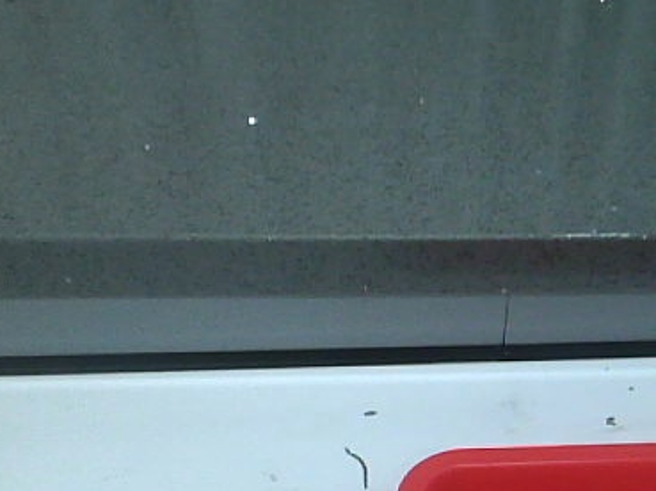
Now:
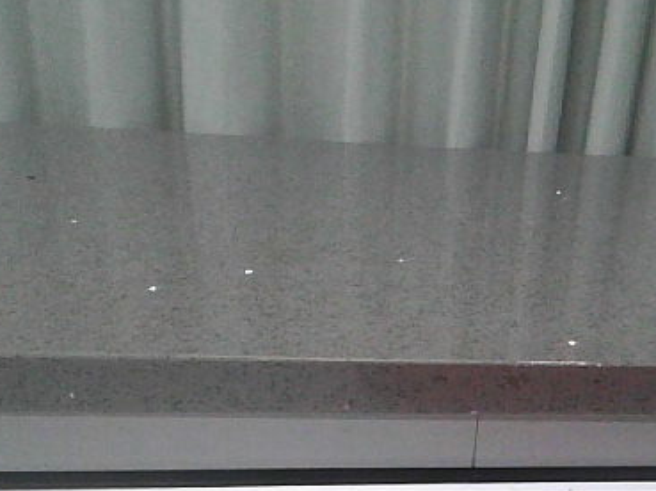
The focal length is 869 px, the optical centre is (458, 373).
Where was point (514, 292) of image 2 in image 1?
[550, 140]
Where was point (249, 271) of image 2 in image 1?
[253, 120]
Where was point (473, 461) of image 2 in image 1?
[504, 338]
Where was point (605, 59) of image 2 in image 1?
out of view
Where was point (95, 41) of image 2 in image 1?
out of view
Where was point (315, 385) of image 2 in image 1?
[330, 264]
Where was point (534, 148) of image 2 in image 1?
out of view
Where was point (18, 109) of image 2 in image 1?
out of view
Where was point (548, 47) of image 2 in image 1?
out of view
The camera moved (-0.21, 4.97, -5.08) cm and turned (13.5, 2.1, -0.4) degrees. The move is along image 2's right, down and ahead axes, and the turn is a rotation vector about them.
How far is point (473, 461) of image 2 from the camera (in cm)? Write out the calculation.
Match in image 1: (504, 338)
Lens distortion: small
With the camera's turn undone = (504, 338) rotated by (-13.5, -2.1, 0.4) degrees = (472, 545)
Parallax in y = 545 - 461 = 84 px
Pixels from centre = 545 - 373 = 172 px
Depth = (focal length * move down - pixels from centre * move ahead) / parallax = (869 * 4.97 - 172 * (-5.08)) / 84 = (4318.93 - (-873.76)) / 84 = 5192.69 / 84 = 61.8 cm
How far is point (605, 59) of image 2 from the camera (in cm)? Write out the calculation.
Match in image 1: out of view, so can't triangulate
Depth by eye: about 114.9 cm
